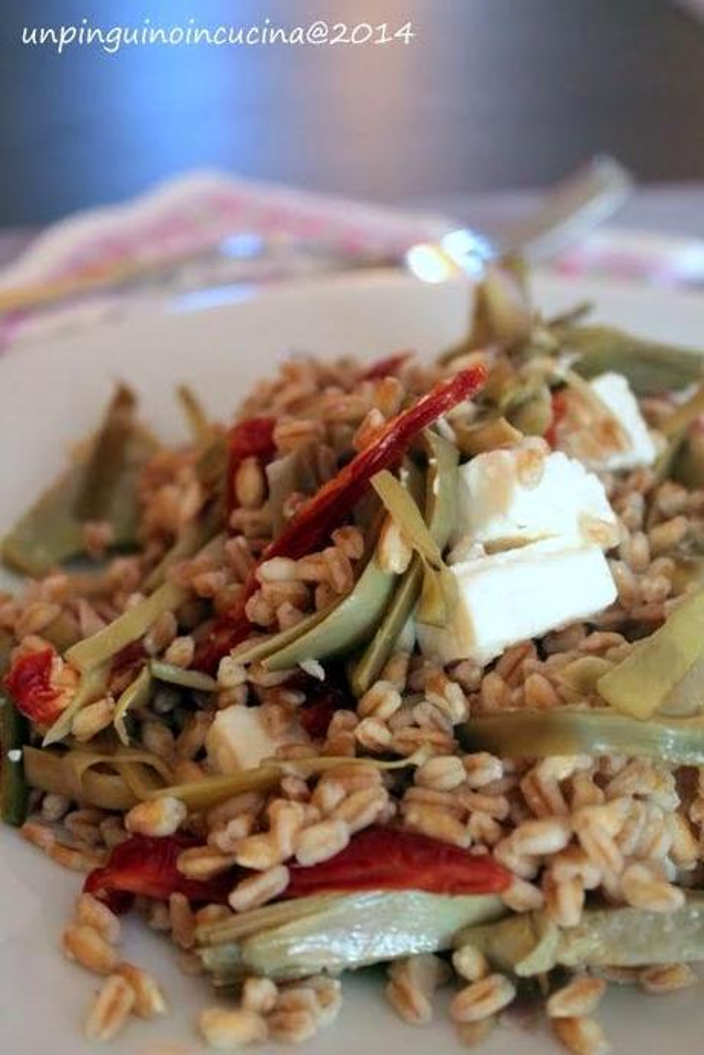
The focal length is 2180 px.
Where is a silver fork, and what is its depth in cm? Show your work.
Position in the image: (533, 228)
Endpoints: (415, 274), (632, 181)
Span in pixels = √((632 − 415)² + (274 − 181)²) = 236 px
Real span ≈ 5.1 cm
Distance = focal length × real span / span in pixels = 2180 × 5.1 / 236 = 47.1 cm
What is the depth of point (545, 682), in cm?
27.9
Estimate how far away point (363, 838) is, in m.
0.268
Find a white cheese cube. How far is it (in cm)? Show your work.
Position in the image: (519, 598)
Endpoints: (420, 641), (606, 561)
Span in pixels = √((606 − 420)² + (641 − 561)²) = 202 px
Real span ≈ 2.7 cm
Distance = focal length × real span / span in pixels = 2180 × 2.7 / 202 = 29.1 cm
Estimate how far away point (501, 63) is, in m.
0.638
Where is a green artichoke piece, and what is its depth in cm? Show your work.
Position in the image: (351, 933)
Endpoints: (204, 964), (501, 902)
Span in pixels = √((501 − 204)² + (964 − 902)²) = 303 px
Real span ≈ 3.7 cm
Distance = focal length × real span / span in pixels = 2180 × 3.7 / 303 = 26.6 cm
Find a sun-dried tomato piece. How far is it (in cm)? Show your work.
Position in the image: (400, 867)
Endpoints: (290, 869), (505, 869)
Span in pixels = 505 − 290 = 215 px
Real span ≈ 2.6 cm
Distance = focal length × real span / span in pixels = 2180 × 2.6 / 215 = 26.4 cm
